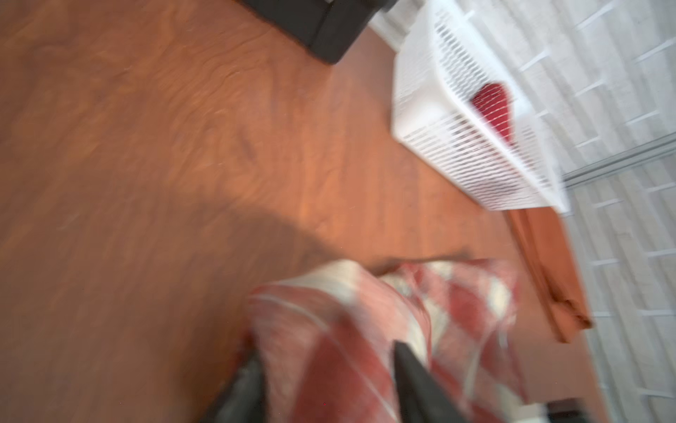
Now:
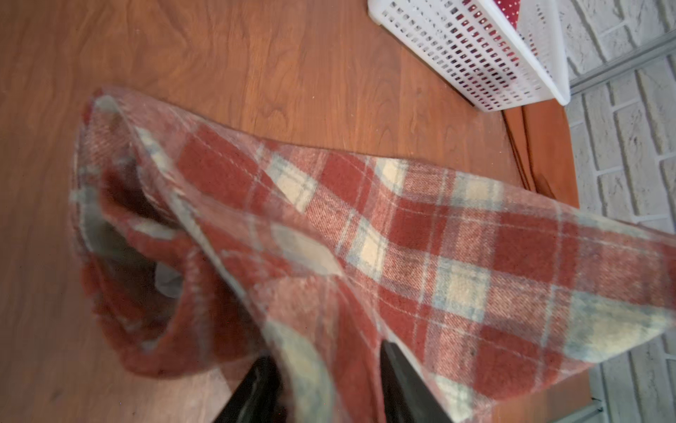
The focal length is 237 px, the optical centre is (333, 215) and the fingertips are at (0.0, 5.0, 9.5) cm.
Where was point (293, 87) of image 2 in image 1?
[336, 200]
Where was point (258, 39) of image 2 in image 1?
[310, 162]
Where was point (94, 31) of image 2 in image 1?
[190, 166]
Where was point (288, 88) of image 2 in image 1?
[333, 201]
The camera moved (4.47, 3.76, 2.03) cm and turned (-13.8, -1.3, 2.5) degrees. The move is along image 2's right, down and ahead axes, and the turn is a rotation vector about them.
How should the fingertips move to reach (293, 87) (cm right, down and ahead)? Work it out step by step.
Match in image 1: (336, 200)
Lens distortion: small, but non-square pixels can throw off triangulation
Estimated depth: about 22.4 cm
Right of the camera: about -3.8 cm
Down from the camera: about -11.4 cm
From the fingertips = (right, down, depth) - fingertips = (-3.8, -11.4, 22.4) - (0.0, 5.0, 9.5) = (-3.8, -16.4, 12.9) cm
Would closing now pinch that exact spot? no
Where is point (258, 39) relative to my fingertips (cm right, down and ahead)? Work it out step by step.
Match in image 1: (310, 162)
Lens distortion: small, but non-square pixels can throw off triangulation
Estimated depth: about 21.3 cm
Right of the camera: about -6.8 cm
Down from the camera: about -14.9 cm
From the fingertips = (right, down, depth) - fingertips = (-6.8, -14.9, 21.3) - (0.0, 5.0, 9.5) = (-6.8, -19.9, 11.8) cm
Would closing now pinch that exact spot? no
